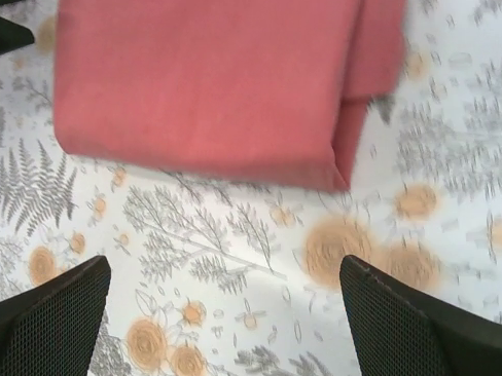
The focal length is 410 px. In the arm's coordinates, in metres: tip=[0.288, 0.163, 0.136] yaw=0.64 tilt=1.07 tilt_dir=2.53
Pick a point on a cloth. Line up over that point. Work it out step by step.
Cloth: pixel (240, 70)
Spot straight below the gripper: (324, 261)
Offset right in the picture ≈ -0.038 m
Offset up in the picture ≈ 0.119 m
Picture right, in the arm's axes = (cos(yaw), sin(yaw)) = (cos(0.64), sin(0.64)) = (0.802, 0.597)
Picture up, in the arm's axes = (-sin(yaw), cos(yaw)) = (-0.597, 0.802)
Move = offset right · picture right + offset up · picture up = -0.038 · (0.802, 0.597) + 0.119 · (-0.597, 0.802) = (-0.102, 0.073) m
Goal = tip + move = (0.288, 0.163) + (-0.102, 0.073) = (0.186, 0.236) m
Distance to move = √((-0.102)² + 0.073²) = 0.125 m
Lined up before moving (within 0.02 m)? 0.125 ≥ 0.02, so no
